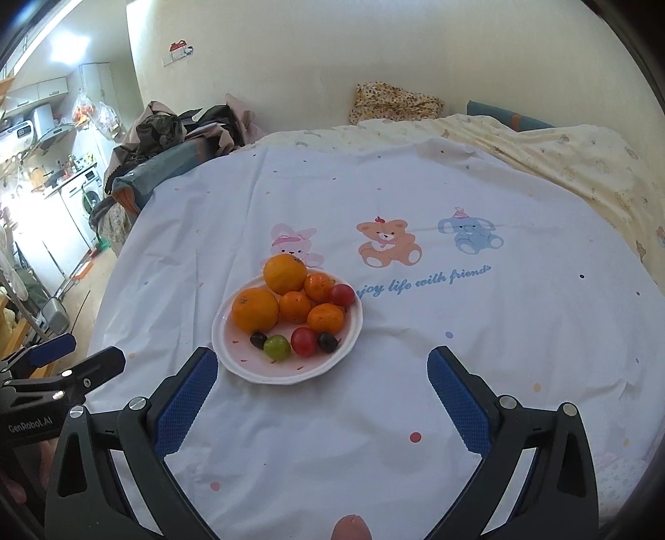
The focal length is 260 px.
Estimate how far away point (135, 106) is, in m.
2.101
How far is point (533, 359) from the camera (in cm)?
21.6
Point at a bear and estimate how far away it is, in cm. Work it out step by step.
Position in the image: (389, 244)
Endpoints: (364, 243), (415, 239)
Size in the image = √((415 - 364)² + (243 - 239)²) = 51 px
Actual size ≈ 8.9 cm
Depth = focal length × actual size / size in the image = 260 × 8.9 / 51 = 45.4 cm
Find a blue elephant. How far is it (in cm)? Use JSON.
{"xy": [474, 235], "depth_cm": 40.1}
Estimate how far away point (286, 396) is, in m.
0.258
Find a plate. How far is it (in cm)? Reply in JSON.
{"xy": [232, 345], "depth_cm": 31.0}
